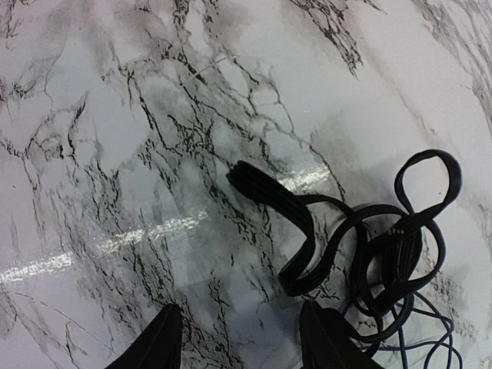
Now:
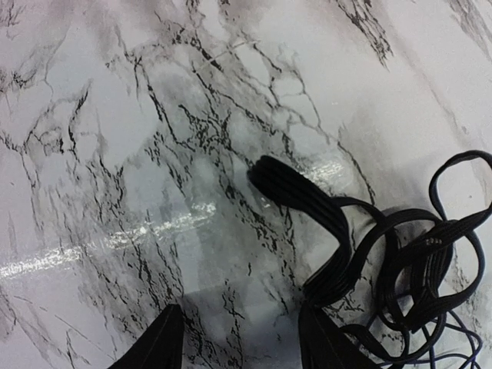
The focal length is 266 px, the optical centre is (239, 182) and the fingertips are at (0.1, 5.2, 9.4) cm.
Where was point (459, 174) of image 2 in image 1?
[426, 172]
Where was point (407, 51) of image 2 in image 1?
[377, 60]
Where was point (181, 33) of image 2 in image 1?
[169, 49]
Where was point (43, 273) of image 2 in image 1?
[44, 269]
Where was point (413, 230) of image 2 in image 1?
[383, 224]
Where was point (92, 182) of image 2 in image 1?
[90, 184]
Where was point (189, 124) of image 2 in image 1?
[177, 131]
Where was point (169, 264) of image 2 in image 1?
[160, 256]
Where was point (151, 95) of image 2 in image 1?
[143, 106]
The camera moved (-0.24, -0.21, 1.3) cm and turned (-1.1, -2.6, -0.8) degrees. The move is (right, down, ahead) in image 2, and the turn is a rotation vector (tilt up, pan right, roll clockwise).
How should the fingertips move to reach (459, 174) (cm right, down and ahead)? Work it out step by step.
Match in image 1: (426, 172)
Lens distortion: too large to triangulate
Estimated depth ≈ 9.8 cm
Right of the camera ≈ 10.7 cm
Down from the camera ≈ -0.4 cm
Offset = (right, down, depth) - fingertips = (10.7, -0.4, 9.8) - (0.1, 5.2, 9.4) = (10.6, -5.6, 0.4) cm
Between the fingers? no
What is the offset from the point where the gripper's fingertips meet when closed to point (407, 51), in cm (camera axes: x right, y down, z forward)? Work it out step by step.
Match in image 1: (377, 60)
Lens distortion: too large to triangulate
Estimated depth ≈ 10.1 cm
Right of the camera ≈ 8.3 cm
Down from the camera ≈ -6.4 cm
Offset = (right, down, depth) - fingertips = (8.3, -6.4, 10.1) - (0.1, 5.2, 9.4) = (8.2, -11.6, 0.7) cm
Between the fingers? no
